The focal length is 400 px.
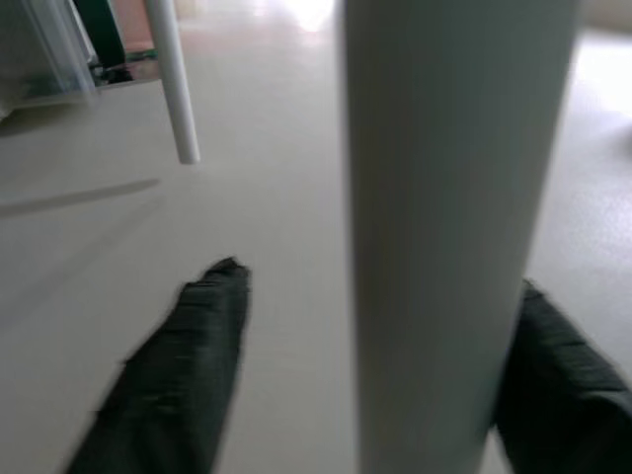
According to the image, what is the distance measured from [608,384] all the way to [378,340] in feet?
0.112

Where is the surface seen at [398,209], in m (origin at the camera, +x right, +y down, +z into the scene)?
(0.012, -0.003, 0.060)

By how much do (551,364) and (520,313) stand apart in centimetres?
1.0

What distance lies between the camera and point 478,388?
71 mm

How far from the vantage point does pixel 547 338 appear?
0.066 meters

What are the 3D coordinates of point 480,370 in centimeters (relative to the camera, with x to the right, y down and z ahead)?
(2.8, 2.4, 6.9)

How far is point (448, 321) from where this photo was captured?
0.064 meters

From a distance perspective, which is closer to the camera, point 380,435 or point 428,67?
point 428,67

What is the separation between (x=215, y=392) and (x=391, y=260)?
0.126ft

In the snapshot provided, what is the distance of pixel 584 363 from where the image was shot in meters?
0.062

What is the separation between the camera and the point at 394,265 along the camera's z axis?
64 mm

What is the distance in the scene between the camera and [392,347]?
69mm

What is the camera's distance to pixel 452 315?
6.4 cm

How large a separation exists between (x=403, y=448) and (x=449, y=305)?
0.035 m

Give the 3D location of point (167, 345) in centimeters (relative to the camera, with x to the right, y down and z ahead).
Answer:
(-2.5, 1.9, 6.7)

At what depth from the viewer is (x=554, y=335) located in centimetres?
6.7

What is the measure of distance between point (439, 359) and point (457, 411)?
0.042 feet

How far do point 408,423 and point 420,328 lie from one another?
2.2 cm

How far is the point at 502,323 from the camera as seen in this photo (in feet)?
0.218
